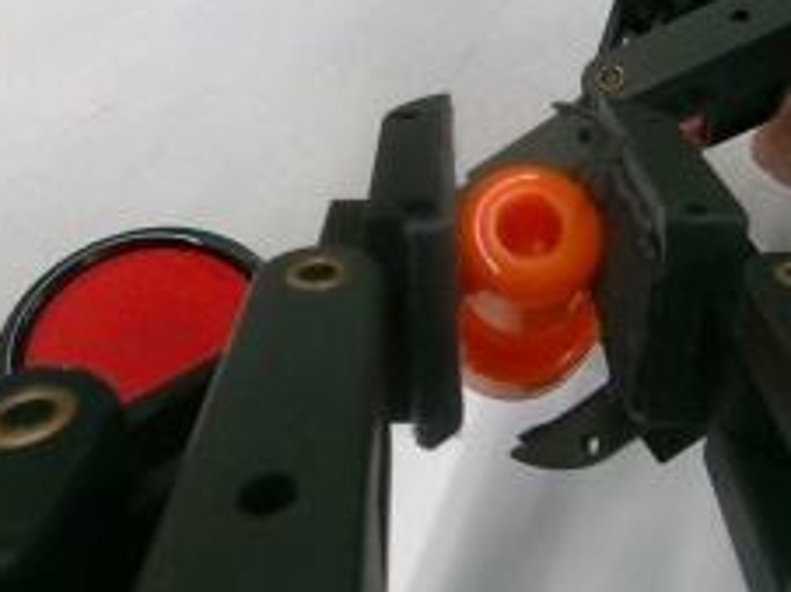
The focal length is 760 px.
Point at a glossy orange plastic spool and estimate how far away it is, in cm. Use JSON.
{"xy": [526, 215], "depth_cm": 9.6}
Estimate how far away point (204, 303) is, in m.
0.187
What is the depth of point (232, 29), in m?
0.259
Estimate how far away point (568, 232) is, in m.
0.092
